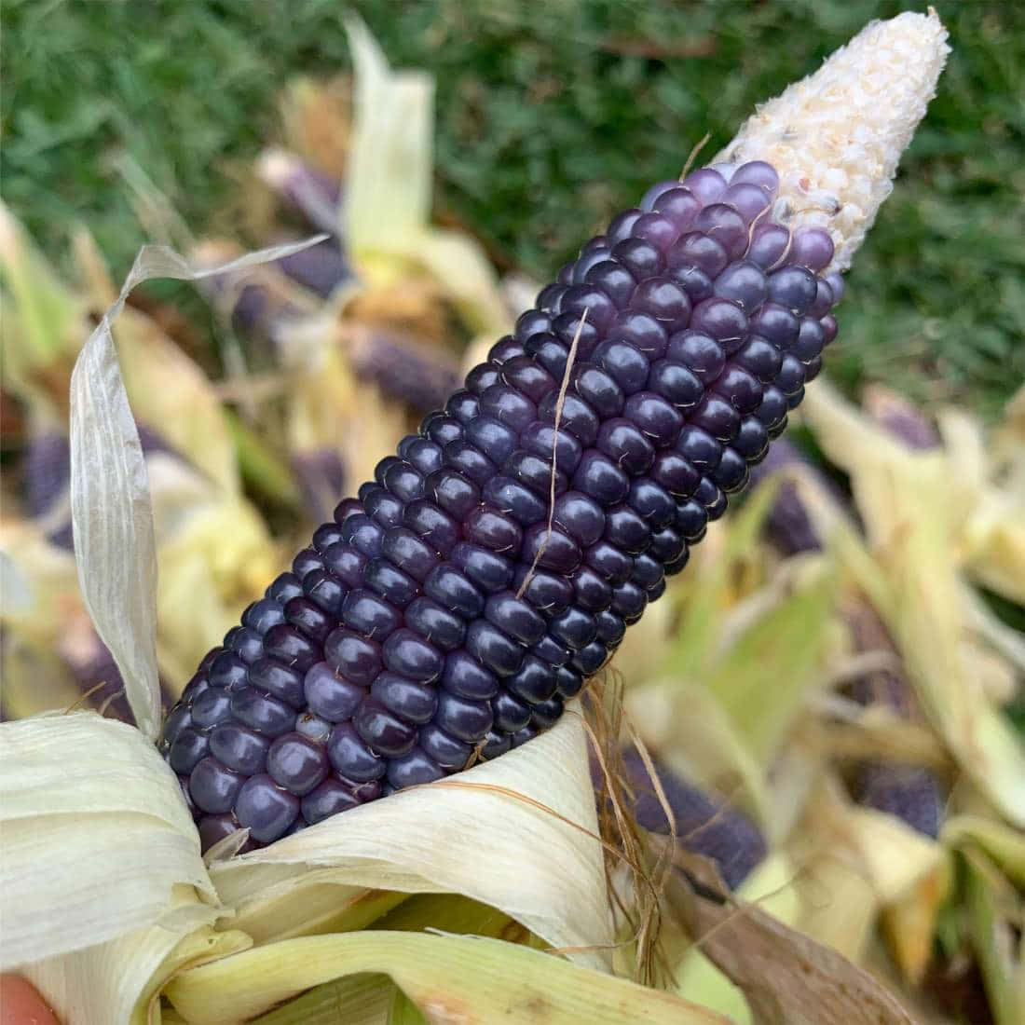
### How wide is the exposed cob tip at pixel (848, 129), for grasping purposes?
~0.6 inches

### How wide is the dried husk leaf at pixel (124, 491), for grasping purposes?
~0.4 inches

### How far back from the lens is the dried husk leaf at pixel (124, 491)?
~6.9 inches

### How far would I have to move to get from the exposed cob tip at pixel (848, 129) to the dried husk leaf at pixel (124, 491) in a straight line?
~3.9 inches

